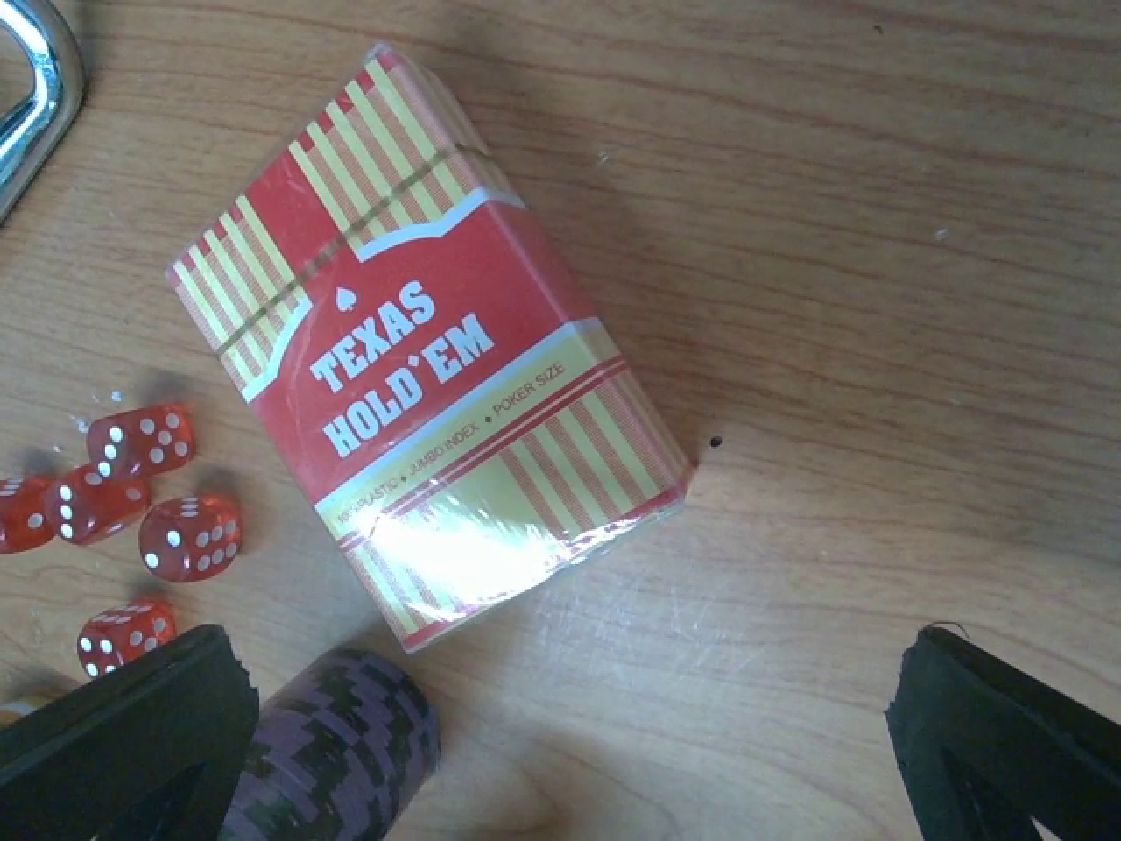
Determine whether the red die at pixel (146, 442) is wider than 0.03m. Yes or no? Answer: No
